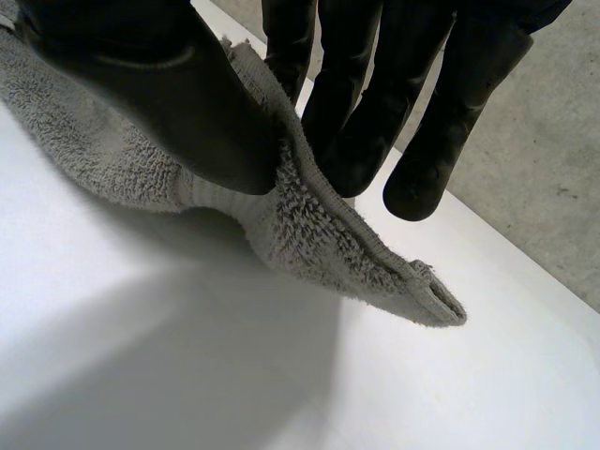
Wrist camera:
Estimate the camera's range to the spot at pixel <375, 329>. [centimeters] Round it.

22

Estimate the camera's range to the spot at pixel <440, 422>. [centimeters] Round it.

19

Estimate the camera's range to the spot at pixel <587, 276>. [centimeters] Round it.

56

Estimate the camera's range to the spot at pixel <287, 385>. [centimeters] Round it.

16

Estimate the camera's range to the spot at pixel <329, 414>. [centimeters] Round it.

16

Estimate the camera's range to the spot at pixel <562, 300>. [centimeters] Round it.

51

